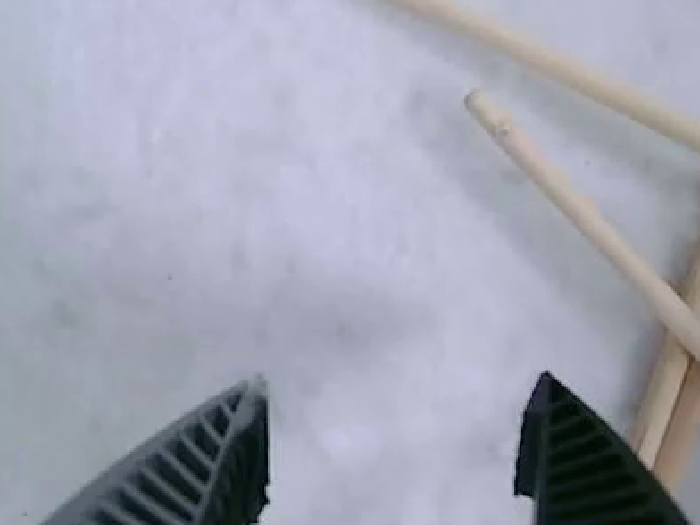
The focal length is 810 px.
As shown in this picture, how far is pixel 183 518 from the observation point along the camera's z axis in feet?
0.325

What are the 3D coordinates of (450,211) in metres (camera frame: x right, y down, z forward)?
(0.019, -0.010, 0.155)

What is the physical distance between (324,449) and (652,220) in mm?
75

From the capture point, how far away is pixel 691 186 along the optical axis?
155mm

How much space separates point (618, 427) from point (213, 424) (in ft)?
0.262

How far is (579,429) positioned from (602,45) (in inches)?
2.96

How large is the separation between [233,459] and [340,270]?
0.052 metres

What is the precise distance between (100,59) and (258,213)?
0.043 meters

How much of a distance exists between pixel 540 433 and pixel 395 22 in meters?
0.080

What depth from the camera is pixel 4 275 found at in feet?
0.508

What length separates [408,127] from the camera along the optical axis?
0.154 meters

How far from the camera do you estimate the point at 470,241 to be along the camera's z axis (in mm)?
155

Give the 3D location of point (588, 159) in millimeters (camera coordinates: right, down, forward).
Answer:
(44, -19, 155)

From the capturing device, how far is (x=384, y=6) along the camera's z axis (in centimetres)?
15.4

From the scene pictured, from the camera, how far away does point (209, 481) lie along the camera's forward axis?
0.347ft

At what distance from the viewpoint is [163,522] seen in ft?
0.321

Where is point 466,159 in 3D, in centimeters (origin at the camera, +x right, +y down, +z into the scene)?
(2.2, -1.9, 15.4)

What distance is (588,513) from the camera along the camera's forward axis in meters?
0.102
